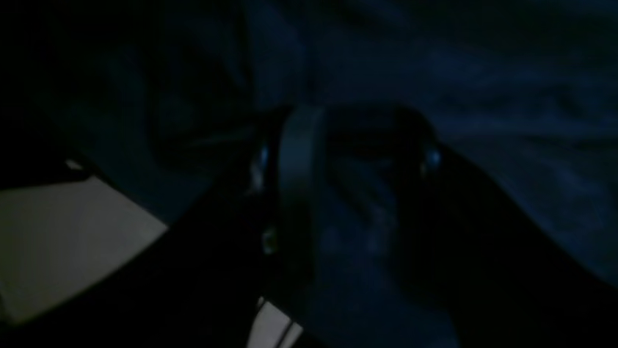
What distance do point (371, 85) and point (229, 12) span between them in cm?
6.2

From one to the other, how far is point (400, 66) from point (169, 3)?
97 mm

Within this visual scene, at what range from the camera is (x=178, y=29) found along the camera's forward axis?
0.167 m

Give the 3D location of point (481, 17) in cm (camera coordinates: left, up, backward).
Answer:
(-5.7, 5.2, -12.7)

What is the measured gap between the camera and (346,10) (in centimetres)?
14.1

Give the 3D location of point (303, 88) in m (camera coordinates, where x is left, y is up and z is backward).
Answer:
(0.002, 0.032, -0.152)

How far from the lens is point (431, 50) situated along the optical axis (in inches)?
5.28

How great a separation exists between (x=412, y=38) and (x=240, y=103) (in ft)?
0.230

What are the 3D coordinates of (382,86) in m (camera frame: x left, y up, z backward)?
(-0.027, 0.031, -0.142)

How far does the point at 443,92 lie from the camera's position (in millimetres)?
135

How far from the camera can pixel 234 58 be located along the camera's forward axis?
160 mm

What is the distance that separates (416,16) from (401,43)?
0.010m

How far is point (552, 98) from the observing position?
124 mm

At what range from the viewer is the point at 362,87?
0.144 m

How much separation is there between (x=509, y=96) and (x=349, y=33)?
2.35 inches

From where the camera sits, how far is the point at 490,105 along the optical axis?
0.429ft

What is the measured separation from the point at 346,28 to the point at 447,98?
0.144 feet

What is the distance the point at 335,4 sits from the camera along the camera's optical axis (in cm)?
14.2

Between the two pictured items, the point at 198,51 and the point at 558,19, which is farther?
the point at 198,51
